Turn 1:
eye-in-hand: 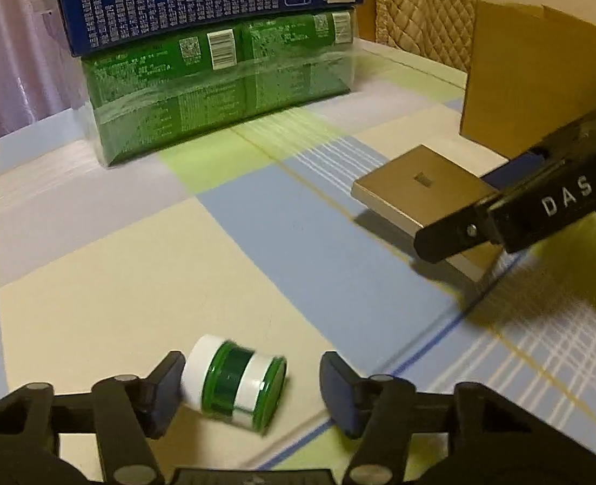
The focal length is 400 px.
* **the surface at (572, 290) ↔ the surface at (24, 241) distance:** 35.7 centimetres
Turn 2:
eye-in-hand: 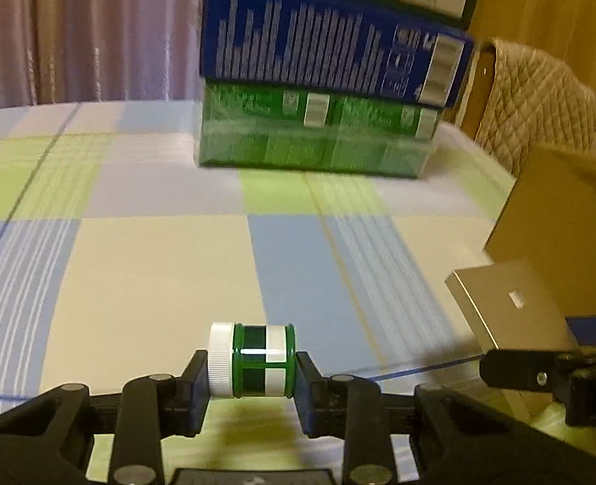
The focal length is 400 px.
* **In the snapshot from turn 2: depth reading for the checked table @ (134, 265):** 28.4 centimetres
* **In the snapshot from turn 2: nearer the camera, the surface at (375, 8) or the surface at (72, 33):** the surface at (375, 8)
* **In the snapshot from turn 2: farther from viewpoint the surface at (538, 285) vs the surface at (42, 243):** the surface at (42, 243)
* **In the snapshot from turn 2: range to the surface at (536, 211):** 32.1 centimetres
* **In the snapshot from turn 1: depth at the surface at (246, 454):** 13.9 centimetres
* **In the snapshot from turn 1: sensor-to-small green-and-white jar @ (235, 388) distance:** 13.2 centimetres
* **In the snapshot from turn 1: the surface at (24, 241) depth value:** 23.0 centimetres
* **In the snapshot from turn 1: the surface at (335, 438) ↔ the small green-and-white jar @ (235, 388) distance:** 4.8 centimetres
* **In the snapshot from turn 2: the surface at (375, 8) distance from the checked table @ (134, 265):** 31.6 centimetres
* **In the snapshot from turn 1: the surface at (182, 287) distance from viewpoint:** 20.4 centimetres
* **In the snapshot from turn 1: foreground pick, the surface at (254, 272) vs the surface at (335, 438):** the surface at (335, 438)
